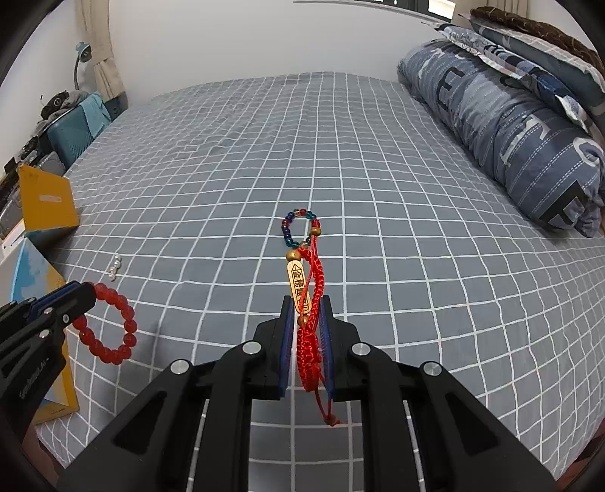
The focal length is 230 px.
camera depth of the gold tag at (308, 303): 4.3 in.
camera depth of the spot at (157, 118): 26.6 in.
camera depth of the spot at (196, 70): 29.9 in.
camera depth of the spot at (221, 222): 12.5 in.
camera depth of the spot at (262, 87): 29.7 in.
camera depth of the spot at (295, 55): 29.2 in.
